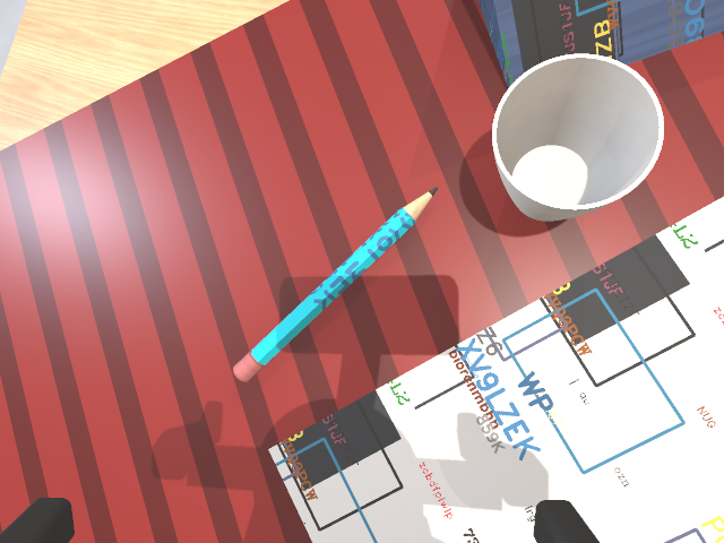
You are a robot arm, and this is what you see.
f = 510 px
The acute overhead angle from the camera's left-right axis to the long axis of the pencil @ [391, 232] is 42°.
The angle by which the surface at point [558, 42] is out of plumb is 47°.
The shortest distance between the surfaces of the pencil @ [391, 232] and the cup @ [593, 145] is 1.1 in.
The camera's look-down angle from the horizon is 76°.
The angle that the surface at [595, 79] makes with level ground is 84°.
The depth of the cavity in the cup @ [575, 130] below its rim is 2.1 in.
